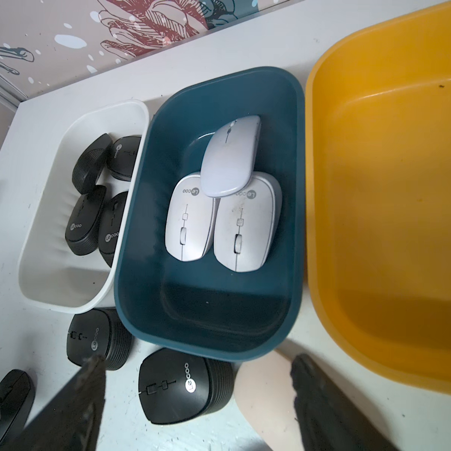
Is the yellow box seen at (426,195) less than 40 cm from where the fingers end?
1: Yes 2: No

1

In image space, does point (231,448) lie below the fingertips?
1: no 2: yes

2

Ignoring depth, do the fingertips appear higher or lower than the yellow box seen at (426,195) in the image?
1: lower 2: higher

1

